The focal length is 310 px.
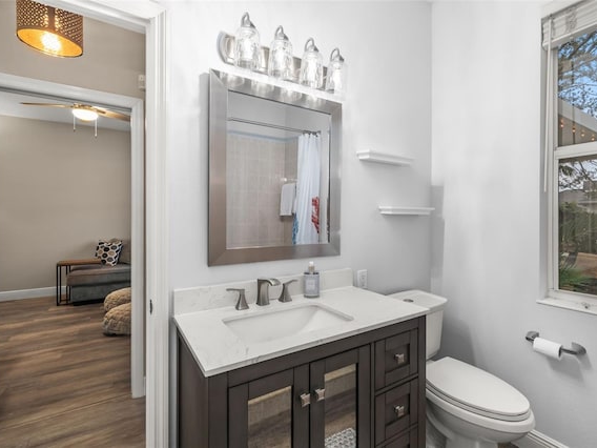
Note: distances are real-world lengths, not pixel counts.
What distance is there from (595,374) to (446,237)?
101 centimetres

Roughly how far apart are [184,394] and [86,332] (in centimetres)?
288

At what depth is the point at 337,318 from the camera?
4.43 ft

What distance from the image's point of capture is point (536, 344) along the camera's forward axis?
1565 mm

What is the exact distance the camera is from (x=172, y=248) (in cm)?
130

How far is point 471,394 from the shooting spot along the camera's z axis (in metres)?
1.40

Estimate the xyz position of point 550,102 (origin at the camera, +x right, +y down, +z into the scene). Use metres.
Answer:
(1.35, -0.65, 1.61)

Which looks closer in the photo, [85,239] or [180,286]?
[180,286]

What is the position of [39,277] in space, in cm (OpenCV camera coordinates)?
(-393, 81, 484)

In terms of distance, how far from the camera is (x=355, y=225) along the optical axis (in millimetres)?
1820

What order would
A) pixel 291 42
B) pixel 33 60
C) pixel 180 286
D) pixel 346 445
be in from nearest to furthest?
pixel 346 445, pixel 180 286, pixel 291 42, pixel 33 60

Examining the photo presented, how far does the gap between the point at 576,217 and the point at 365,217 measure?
109 cm

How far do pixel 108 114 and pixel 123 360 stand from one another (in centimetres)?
296

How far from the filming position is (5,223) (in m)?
4.61

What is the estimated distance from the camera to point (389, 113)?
197cm

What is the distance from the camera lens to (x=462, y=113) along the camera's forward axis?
1.99 meters

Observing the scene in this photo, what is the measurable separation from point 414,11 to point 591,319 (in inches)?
82.9

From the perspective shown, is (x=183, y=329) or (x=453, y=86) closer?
(x=183, y=329)

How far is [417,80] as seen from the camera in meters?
2.11

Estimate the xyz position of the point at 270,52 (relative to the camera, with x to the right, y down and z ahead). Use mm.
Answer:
(-130, -810, 1462)

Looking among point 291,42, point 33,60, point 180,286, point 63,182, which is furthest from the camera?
point 63,182

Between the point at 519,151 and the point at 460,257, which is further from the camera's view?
the point at 460,257

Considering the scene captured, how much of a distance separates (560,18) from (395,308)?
5.56 ft
